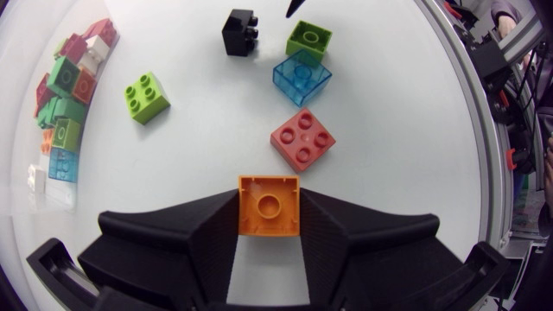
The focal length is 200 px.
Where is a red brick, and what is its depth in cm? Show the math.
Position in the image: (302, 139)
Edges: (286, 121), (317, 158)
Size in pixels = √((317 − 286)² + (158 − 121)²) = 48 px
Actual size ≈ 3.1 cm
Distance = focal length × actual size / size in pixels = 200 × 3.1 / 48 = 12.9 cm
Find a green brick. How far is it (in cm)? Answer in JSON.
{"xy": [310, 40], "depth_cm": 15.3}
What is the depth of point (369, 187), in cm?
13.4
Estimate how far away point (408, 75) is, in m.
0.164
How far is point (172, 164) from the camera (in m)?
0.136
